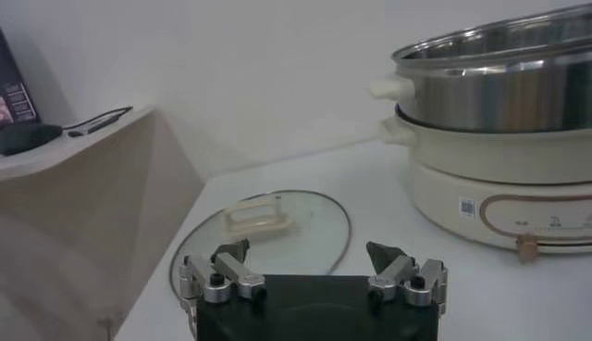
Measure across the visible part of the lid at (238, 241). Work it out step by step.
Actual size ≈ 28.8 cm
Opposite edges: (176, 251), (350, 225)
Apparent size = √((350 - 176)² + (251 - 225)²) = 176 px
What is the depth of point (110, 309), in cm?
102.7
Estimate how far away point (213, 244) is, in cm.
49.5
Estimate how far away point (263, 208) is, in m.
0.460
